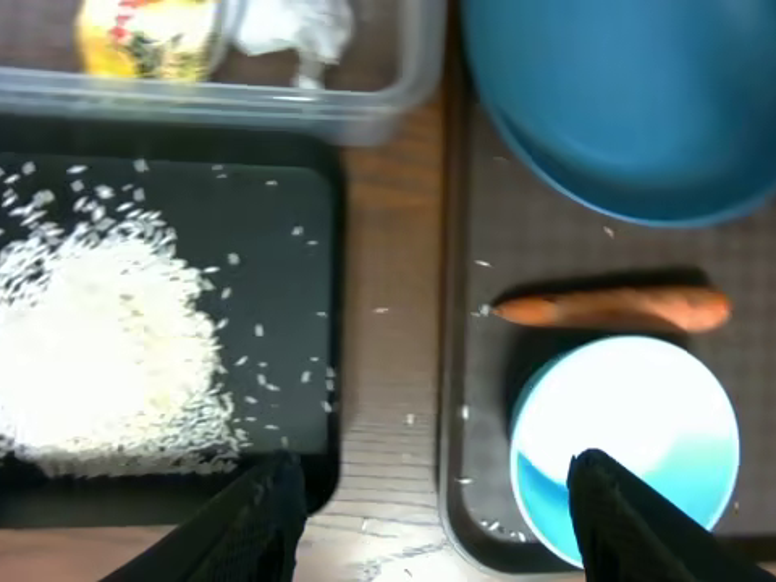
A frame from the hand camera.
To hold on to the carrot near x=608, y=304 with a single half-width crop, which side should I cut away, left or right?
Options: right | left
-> left
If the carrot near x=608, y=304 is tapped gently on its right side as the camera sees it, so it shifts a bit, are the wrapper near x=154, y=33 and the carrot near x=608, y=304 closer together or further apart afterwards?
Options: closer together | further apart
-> closer together
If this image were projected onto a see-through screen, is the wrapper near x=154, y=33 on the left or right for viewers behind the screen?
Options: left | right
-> right
